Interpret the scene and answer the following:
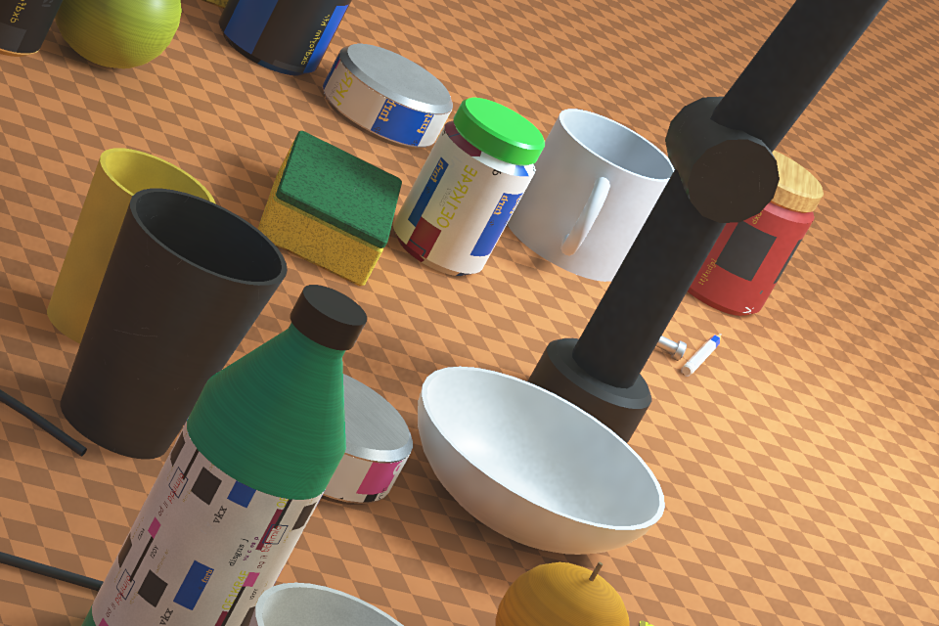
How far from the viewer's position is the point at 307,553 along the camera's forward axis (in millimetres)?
1556

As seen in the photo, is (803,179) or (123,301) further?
(803,179)

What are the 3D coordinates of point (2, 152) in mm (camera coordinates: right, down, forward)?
(-266, -92, 1799)

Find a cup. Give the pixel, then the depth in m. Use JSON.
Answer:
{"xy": [166, 319], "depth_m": 1.513}

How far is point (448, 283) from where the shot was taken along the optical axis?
194.5 cm

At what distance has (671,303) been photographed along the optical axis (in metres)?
1.81

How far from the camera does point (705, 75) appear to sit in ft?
8.51

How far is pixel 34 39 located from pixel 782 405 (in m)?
0.53

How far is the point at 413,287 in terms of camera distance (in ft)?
6.28

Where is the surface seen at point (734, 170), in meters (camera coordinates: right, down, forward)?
(0.148, -0.080, 1.765)

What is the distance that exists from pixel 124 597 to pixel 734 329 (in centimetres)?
82.7

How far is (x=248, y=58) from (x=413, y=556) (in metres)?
0.60

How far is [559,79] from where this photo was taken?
240.2 centimetres

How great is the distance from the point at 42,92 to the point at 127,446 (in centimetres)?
41.4

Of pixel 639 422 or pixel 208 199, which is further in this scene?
pixel 639 422

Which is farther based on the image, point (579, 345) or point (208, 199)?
point (579, 345)

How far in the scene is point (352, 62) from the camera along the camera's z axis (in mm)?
2103

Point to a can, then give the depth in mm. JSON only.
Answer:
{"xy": [387, 96], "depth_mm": 2088}

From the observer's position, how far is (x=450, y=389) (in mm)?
1726
